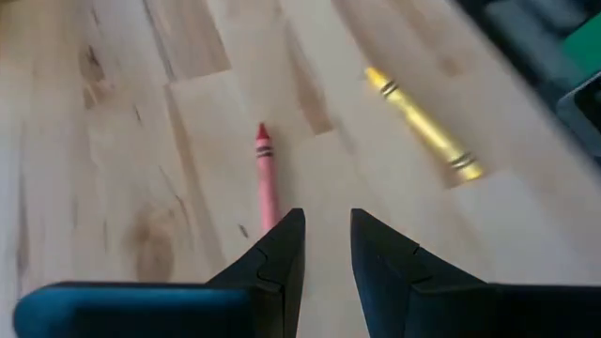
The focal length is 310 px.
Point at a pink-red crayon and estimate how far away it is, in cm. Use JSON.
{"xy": [268, 192], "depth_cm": 15.8}
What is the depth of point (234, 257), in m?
0.14
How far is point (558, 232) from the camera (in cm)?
16.3
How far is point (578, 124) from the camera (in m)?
0.18
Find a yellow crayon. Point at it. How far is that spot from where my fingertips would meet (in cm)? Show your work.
Where the fingertips would meet: at (330, 224), depth ≈ 11.0 cm
Yellow crayon: at (457, 158), depth ≈ 17.5 cm
Ahead = object depth - fingertip depth = 17.5 - 11.0 = 6.5 cm
Right of the fingertips ≈ 8.0 cm
Down from the fingertips ≈ -2.7 cm
Straight-line distance = sqrt(ahead^2 + right^2 + down^2) = sqrt(6.5^2 + 8.0^2 + (-2.7)^2) = 10.7 cm
